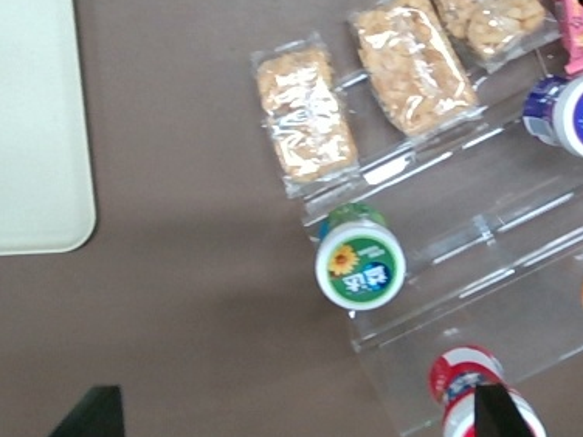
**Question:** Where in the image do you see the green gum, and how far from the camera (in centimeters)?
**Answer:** (360, 258), 37.1 cm

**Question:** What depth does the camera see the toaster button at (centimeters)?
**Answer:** no toaster button visible

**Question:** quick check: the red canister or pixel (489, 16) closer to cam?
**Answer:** red canister

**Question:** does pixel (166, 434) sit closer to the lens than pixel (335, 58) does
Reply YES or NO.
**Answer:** NO

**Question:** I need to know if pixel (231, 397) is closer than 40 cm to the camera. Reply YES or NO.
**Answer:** NO

